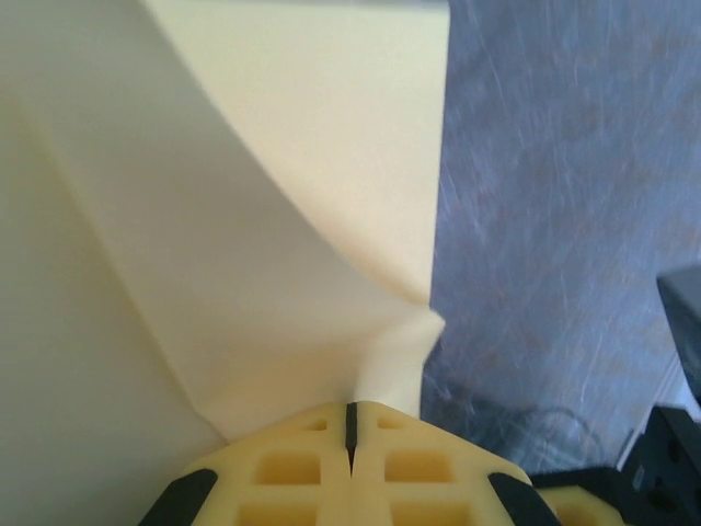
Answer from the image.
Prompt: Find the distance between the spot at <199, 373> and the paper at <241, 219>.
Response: approx. 2.6 cm

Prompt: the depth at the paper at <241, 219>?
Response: approx. 6.9 cm

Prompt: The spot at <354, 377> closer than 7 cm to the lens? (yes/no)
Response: no

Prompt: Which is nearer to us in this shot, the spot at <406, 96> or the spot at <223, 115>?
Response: the spot at <223, 115>

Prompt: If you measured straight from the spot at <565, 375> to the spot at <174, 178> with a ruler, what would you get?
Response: approx. 20.5 cm

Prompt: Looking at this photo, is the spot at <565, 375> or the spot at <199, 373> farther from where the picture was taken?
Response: the spot at <565, 375>

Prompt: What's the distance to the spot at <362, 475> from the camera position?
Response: approx. 6.2 cm

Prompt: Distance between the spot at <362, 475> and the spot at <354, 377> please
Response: approx. 3.4 cm

